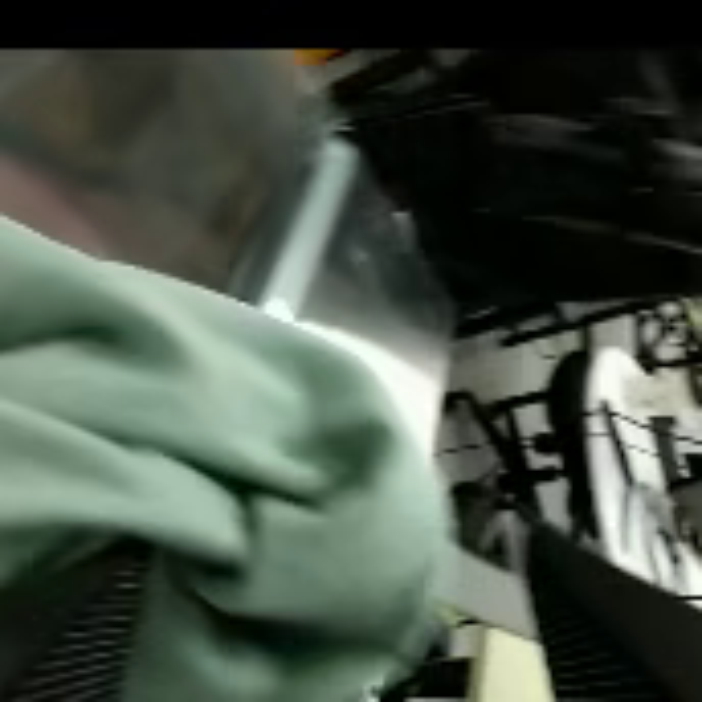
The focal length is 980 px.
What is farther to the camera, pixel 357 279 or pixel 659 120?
pixel 659 120

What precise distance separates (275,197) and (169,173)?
159 millimetres

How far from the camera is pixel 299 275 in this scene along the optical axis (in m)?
0.892

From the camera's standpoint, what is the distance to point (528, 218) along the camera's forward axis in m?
1.620

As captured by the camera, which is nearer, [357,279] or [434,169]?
[357,279]

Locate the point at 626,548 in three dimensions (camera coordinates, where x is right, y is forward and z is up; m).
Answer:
(0.445, 1.579, -0.320)

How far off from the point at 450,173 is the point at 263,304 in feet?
2.981

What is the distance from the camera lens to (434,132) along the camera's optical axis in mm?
1649

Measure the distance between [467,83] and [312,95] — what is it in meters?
0.639

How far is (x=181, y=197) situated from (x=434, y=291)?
1.552 feet

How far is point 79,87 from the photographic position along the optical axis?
2.275ft

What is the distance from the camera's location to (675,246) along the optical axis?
4.985ft

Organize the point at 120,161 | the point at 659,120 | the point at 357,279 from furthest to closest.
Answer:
the point at 659,120, the point at 357,279, the point at 120,161

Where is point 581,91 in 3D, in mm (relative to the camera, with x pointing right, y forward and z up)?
(346, 1506, 389)

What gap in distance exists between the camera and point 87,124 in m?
0.689

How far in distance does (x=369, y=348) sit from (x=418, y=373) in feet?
0.338

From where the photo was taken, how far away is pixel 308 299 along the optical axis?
89.3 centimetres

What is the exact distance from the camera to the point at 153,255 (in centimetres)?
71.4

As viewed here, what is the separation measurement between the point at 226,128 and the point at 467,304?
0.948 metres

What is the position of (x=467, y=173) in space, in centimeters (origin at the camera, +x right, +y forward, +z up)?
(19.2, 164.4, 29.3)

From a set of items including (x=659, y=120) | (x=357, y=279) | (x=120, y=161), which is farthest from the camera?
(x=659, y=120)

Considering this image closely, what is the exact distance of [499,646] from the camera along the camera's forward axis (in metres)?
0.943

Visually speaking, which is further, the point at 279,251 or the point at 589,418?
the point at 589,418
